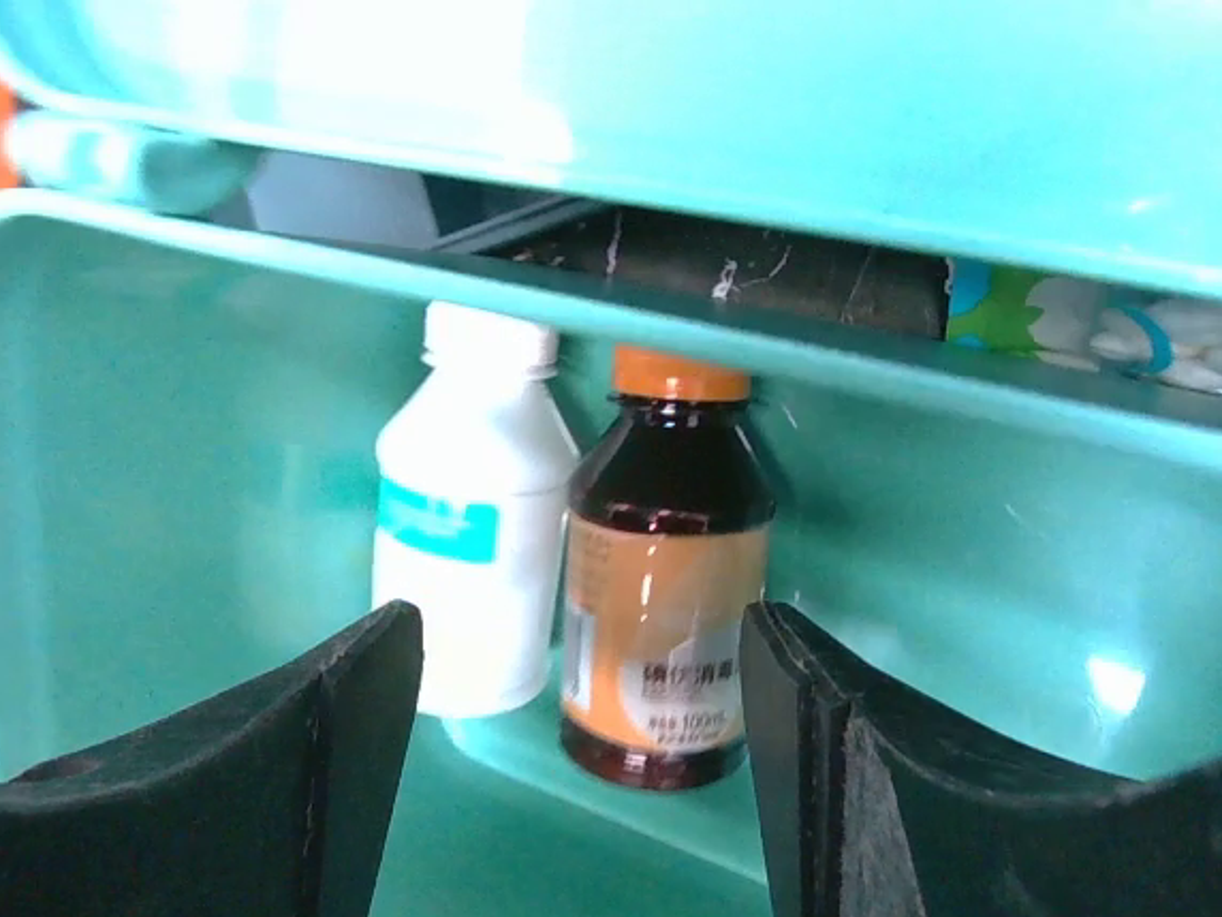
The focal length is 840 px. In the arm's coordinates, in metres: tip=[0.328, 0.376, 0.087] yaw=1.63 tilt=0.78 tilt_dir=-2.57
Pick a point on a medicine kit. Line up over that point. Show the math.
Medicine kit: pixel (157, 426)
Going straight down, the gripper lands at: (624, 586)
Offset right in the picture ≈ -0.054 m
Offset up in the picture ≈ 0.034 m
Picture right, in the arm's axes = (cos(yaw), sin(yaw)) = (cos(1.63), sin(1.63)) = (-0.059, 0.998)
Picture up, in the arm's axes = (-sin(yaw), cos(yaw)) = (-0.998, -0.059)
Move = offset right · picture right + offset up · picture up = -0.054 · (-0.059, 0.998) + 0.034 · (-0.998, -0.059) = (-0.031, -0.056) m
New position = tip + move = (0.328, 0.376) + (-0.031, -0.056) = (0.297, 0.320) m
Distance to move = √((-0.031)² + (-0.056)²) = 0.064 m
Lined up before the move (within 0.02 m)? 0.064 ≥ 0.02, so no
